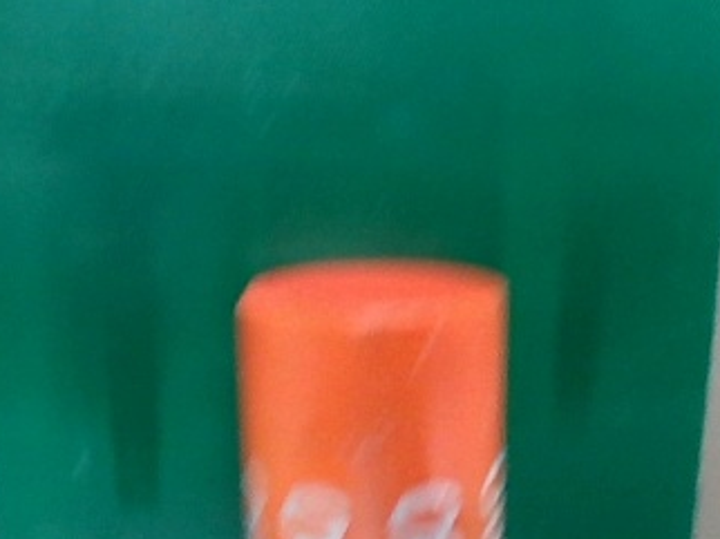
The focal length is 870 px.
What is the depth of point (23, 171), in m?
0.155
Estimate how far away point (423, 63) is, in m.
0.161
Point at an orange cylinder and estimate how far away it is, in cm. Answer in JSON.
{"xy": [370, 358], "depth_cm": 12.9}
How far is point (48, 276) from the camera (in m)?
0.160
